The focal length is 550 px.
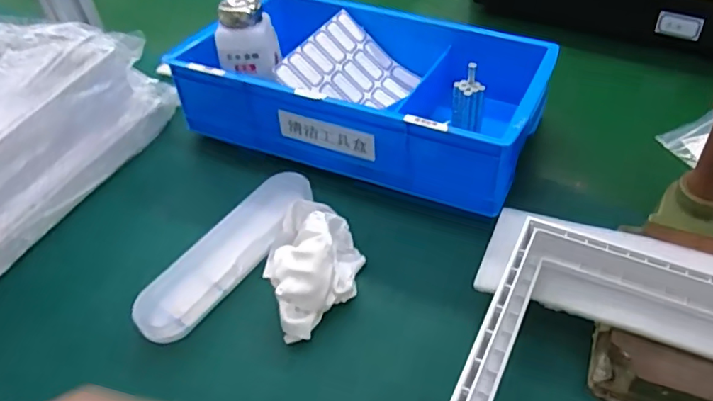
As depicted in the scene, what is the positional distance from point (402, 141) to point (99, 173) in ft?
0.982

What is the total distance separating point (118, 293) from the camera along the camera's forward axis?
481 millimetres

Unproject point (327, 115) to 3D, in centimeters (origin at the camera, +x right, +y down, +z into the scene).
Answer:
(-2.4, -7.7, 50.3)

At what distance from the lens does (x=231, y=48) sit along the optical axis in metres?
0.552

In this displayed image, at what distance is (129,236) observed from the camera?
20.63 inches

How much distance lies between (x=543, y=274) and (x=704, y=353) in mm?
118

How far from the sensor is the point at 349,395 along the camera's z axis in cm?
40.8

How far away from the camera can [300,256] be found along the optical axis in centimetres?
44.0

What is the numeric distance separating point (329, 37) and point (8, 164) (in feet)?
1.006

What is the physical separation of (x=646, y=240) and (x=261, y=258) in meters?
0.315

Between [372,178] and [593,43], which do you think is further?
[593,43]

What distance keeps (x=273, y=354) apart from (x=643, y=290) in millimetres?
275

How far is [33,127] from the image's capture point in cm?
51.8

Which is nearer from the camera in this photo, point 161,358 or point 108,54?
point 161,358

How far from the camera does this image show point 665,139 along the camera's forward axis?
0.538 m

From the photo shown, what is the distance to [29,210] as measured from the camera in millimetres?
527

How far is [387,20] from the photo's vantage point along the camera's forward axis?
0.636m

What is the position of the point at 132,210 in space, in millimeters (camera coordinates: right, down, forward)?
(-200, 6, 547)

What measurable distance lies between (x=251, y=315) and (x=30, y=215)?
21.9 cm

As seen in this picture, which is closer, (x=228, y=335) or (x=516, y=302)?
(x=516, y=302)

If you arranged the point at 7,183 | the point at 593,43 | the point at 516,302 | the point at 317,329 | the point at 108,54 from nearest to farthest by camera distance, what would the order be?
1. the point at 516,302
2. the point at 317,329
3. the point at 7,183
4. the point at 108,54
5. the point at 593,43

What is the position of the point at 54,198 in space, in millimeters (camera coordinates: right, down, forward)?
(-263, -5, 542)

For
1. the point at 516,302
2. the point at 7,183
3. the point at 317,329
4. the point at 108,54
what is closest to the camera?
the point at 516,302
